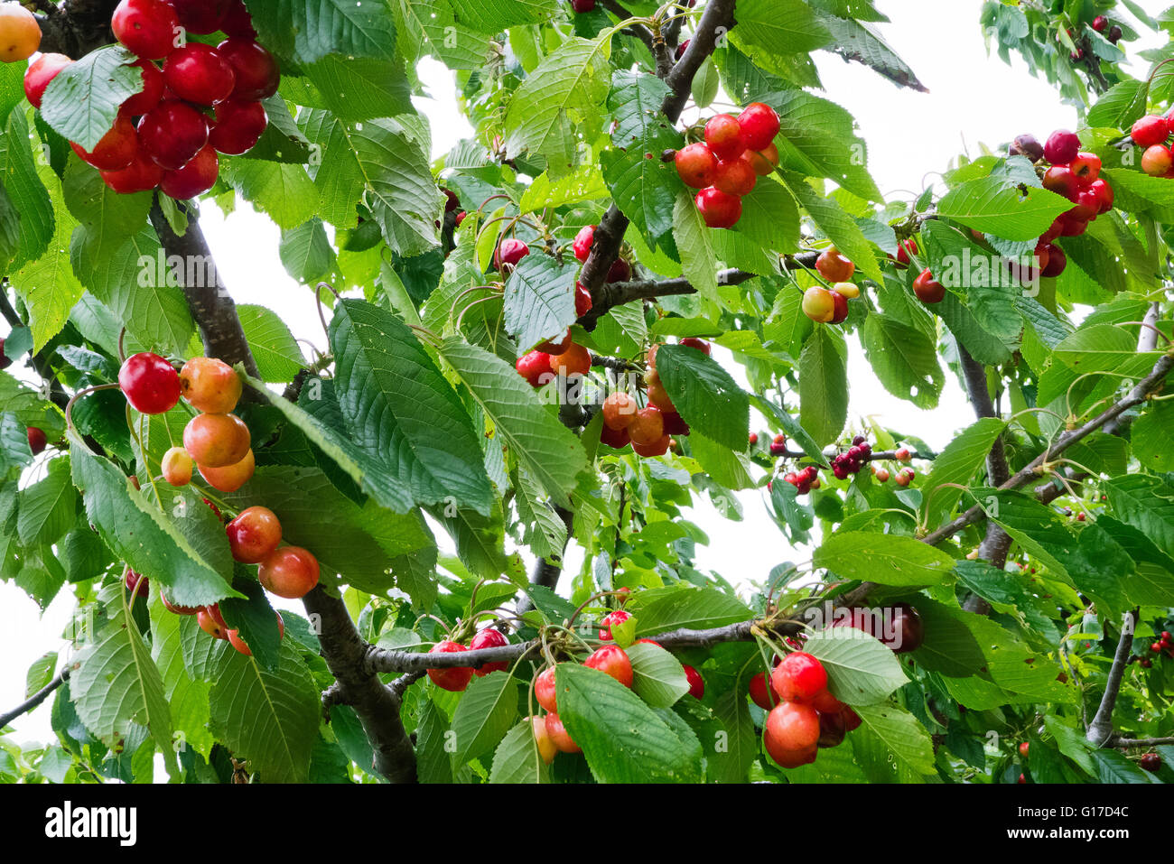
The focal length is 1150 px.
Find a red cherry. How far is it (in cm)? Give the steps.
Location: (172, 134)
Edges: (142, 145), (207, 120)
Span in the image = √((207 − 142)² + (145 − 120)²) = 70 px
Actual span ≈ 2.5 cm
Distance from the camera = focal length × actual span / span in the image = 1150 × 2.5 / 70 = 41.1 cm
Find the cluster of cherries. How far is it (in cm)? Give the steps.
Location: (218, 465)
Edges: (156, 355), (283, 597)
Span in the image = √((283 − 156)² + (597 − 355)²) = 273 px
Actual span ≈ 11.0 cm
Distance from the camera = focal length × actual span / span in the image = 1150 × 11.0 / 273 = 46.3 cm
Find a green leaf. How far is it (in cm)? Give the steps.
Location: (405, 407)
Edges: (337, 304), (482, 513)
Span in the image = √((482 − 337)² + (513 − 304)²) = 254 px
Actual span ≈ 10.7 cm
Distance from the camera = focal length × actual span / span in the image = 1150 × 10.7 / 254 = 48.4 cm
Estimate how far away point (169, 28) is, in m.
0.396
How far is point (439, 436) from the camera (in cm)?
48.0
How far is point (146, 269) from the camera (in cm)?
49.6
